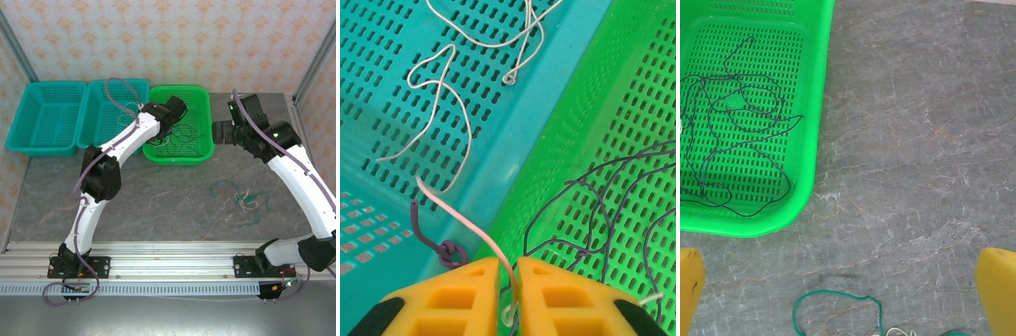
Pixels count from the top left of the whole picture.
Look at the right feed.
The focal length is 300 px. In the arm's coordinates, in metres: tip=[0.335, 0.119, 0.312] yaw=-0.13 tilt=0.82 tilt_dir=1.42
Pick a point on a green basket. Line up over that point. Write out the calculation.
Green basket: pixel (820, 83)
Where the gripper would land: (835, 263)
Gap right in the image ≈ -0.017 m
Gap up in the image ≈ 0.193 m
Image right, in the arm's axes = (cos(yaw), sin(yaw)) = (cos(-0.13), sin(-0.13)) = (0.992, -0.130)
Image up, in the arm's axes = (-sin(yaw), cos(yaw)) = (0.130, 0.992)
Move = gap right · image right + gap up · image up = -0.017 · (0.992, -0.130) + 0.193 · (0.130, 0.992) = (0.008, 0.194) m
Goal = tip + move = (0.335, 0.119) + (0.008, 0.194) = (0.343, 0.313) m
Length of the move = √(0.008² + 0.194²) = 0.194 m
Lined up already (within 0.02 m)? 0.194 ≥ 0.02, so no
